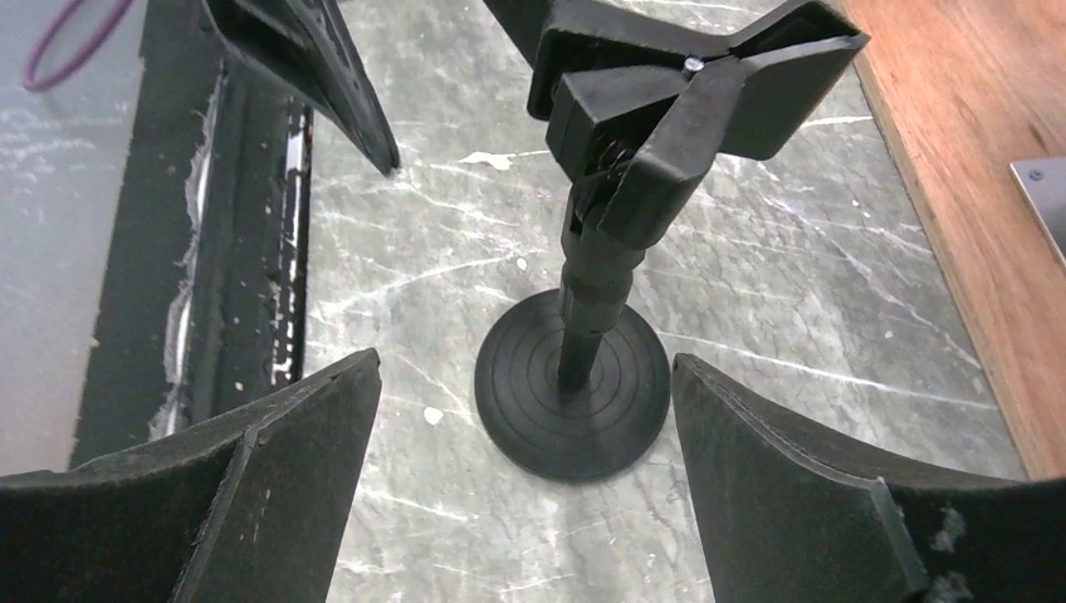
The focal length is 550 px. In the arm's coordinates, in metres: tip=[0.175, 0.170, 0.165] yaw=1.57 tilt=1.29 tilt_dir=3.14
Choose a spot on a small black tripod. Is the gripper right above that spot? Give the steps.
Small black tripod: at (656, 94)
Spot straight below the gripper: (528, 449)
Error right in the image ≈ 0.028 m
Error up in the image ≈ 0.037 m
Image right, in the arm's axes = (cos(yaw), sin(yaw)) = (cos(1.57), sin(1.57)) = (0.001, 1.000)
Image up, in the arm's axes = (-sin(yaw), cos(yaw)) = (-1.000, 0.001)
Move = error right × image right + error up × image up = 0.028 × (0.001, 1.000) + 0.037 × (-1.000, 0.001) = (-0.037, 0.028) m
Goal = tip + move = (0.175, 0.170) + (-0.037, 0.028) = (0.138, 0.198) m
Length of the move = √((-0.037)² + 0.028²) = 0.046 m
Lined up (within 0.02 m)? 0.046 ≥ 0.02, so no
